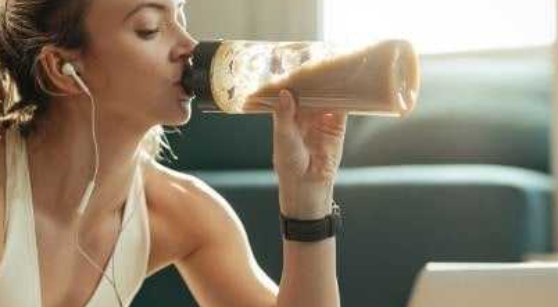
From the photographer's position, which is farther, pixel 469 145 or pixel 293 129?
pixel 469 145

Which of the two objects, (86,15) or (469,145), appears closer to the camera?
(86,15)

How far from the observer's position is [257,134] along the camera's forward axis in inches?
131

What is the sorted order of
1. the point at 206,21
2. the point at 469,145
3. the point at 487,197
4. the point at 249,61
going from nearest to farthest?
the point at 249,61, the point at 487,197, the point at 469,145, the point at 206,21

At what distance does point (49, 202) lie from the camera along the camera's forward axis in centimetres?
115

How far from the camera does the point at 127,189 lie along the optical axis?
3.96ft

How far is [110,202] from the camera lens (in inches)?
46.9

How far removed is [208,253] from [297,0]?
7.95ft

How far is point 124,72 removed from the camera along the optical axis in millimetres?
1031

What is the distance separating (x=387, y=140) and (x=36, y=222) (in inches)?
84.9

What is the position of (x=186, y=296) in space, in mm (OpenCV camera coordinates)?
(-235, 365, 2846)

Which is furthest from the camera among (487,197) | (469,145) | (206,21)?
(206,21)

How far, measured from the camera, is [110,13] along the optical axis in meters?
1.05

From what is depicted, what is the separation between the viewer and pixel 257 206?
110 inches

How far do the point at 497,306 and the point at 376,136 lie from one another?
91.5 inches

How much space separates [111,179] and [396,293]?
1.58 m

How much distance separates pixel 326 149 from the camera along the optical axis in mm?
1049

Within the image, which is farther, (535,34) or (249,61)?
(535,34)

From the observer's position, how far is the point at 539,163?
3.13 metres

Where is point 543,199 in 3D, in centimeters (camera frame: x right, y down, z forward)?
(63, 11, 270)

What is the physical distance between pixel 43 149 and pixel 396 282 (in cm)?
163

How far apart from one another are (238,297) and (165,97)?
31cm

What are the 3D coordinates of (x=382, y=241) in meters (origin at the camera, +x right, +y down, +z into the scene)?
(0.24, 0.21, 2.66)
